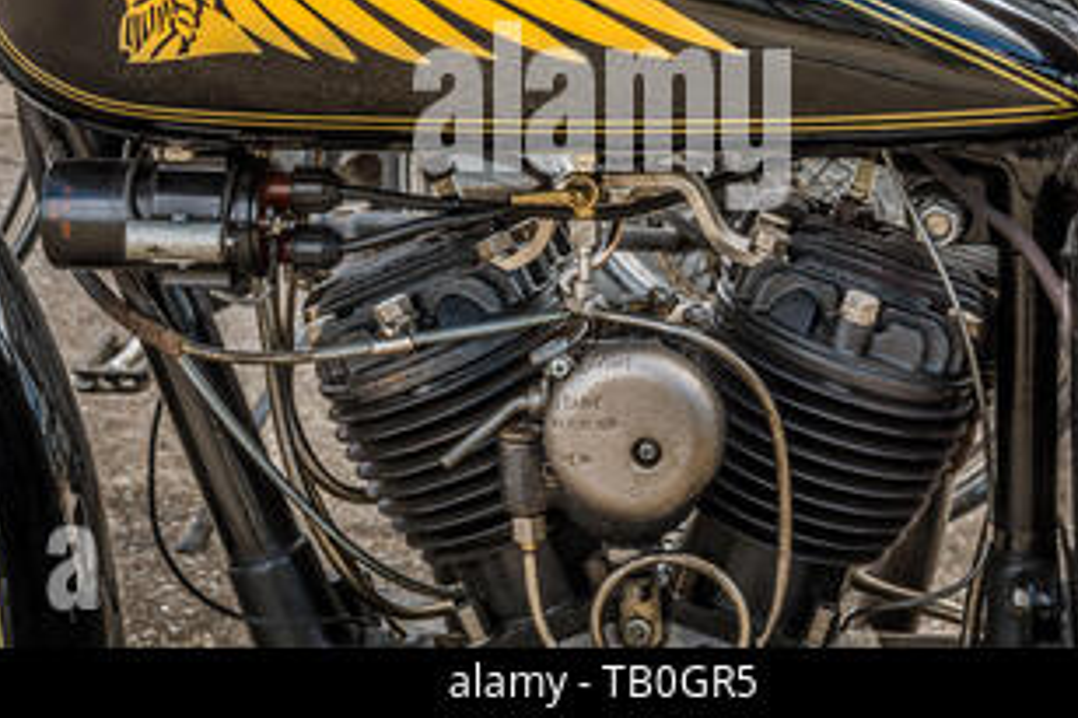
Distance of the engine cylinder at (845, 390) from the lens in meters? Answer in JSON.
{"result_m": 1.32}

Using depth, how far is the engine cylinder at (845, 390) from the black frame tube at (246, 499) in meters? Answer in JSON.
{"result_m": 0.35}

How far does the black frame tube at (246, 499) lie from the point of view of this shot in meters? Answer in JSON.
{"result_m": 1.44}

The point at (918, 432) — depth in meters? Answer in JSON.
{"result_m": 1.33}

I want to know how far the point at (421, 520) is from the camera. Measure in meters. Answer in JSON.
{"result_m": 1.37}

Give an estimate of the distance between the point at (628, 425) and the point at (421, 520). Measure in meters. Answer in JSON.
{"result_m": 0.15}

